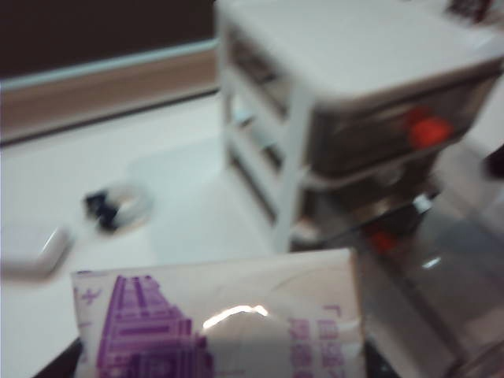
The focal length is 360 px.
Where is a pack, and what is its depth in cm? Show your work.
Pixel: (221, 323)
Edges: (78, 324), (360, 312)
Size in the image = sqrt((360 - 78)**2 + (324 - 312)**2) = 282 px
Real size ~ 6.6 cm
Distance = focal length * real size / size in the image = 360 * 6.6 / 282 = 8.4 cm
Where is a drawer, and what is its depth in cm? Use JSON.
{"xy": [339, 103], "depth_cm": 17.6}
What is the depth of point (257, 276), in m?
0.091
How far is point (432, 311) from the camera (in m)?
0.265
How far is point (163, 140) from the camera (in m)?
0.406
